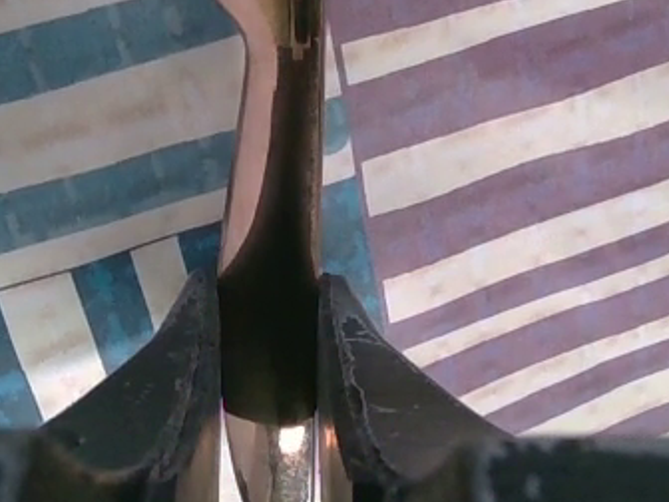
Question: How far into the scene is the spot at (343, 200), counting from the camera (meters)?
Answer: 0.154m

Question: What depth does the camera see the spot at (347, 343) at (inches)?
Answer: 4.2in

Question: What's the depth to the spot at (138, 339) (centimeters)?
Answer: 15.1cm

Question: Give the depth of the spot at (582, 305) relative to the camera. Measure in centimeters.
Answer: 18.6cm

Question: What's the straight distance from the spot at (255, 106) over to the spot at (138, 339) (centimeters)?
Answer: 5.5cm

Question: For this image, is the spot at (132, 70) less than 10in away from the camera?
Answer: yes

